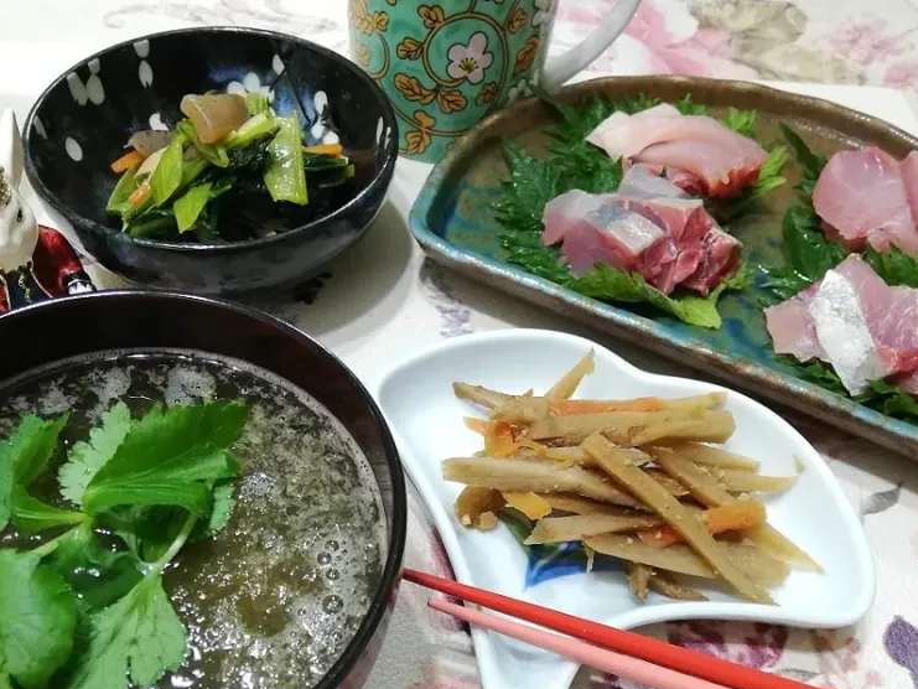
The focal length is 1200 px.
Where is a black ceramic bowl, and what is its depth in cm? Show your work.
Position in the image: (156, 96)
Endpoints: (26, 151), (394, 148)
Size in the image = sqrt((394 - 26)**2 + (151 - 148)**2) = 368 px
Real size ~ 11.9 cm
Distance = focal length * real size / size in the image = 1200 * 11.9 / 368 = 38.8 cm
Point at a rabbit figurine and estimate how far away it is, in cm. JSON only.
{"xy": [1, 231], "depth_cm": 30.3}
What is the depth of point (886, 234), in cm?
39.4
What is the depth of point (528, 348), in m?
0.353
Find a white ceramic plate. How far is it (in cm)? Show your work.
Position in the image: (607, 589)
Endpoints: (403, 459), (867, 607)
Size in the image = sqrt((867 - 403)**2 + (607 - 459)**2) = 487 px
Real size ~ 12.8 cm
Distance = focal length * real size / size in the image = 1200 * 12.8 / 487 = 31.5 cm
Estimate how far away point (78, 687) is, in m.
0.246
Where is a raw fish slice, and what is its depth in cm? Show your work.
Position in the image: (670, 131)
Endpoints: (594, 130), (761, 148)
Size in the image = sqrt((761 - 594)**2 + (148 - 130)**2) = 168 px
Real size ~ 5.8 cm
Distance = focal length * real size / size in the image = 1200 * 5.8 / 168 = 41.4 cm
